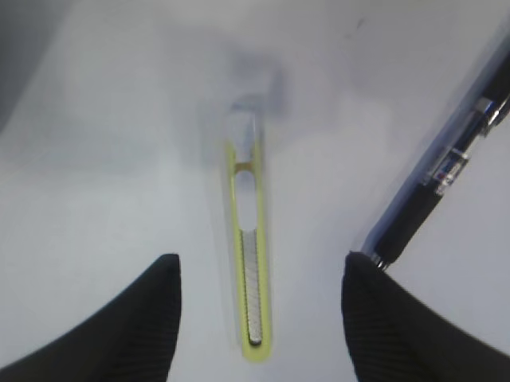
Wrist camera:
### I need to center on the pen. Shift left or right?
Right, as far as I can tell.

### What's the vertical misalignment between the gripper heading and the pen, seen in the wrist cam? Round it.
Target offset 0.04 metres up.

